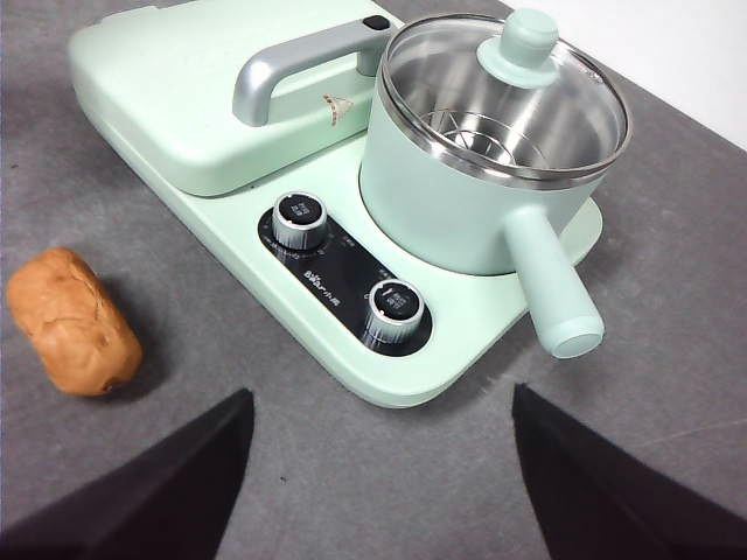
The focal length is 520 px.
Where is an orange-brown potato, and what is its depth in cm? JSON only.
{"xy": [74, 321], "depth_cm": 28.6}
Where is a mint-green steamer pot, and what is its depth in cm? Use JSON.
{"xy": [466, 202], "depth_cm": 29.8}
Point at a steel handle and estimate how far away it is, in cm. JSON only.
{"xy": [301, 64], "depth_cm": 33.8}
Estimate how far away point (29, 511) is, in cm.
26.8
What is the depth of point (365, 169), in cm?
35.7
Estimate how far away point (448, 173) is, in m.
0.289
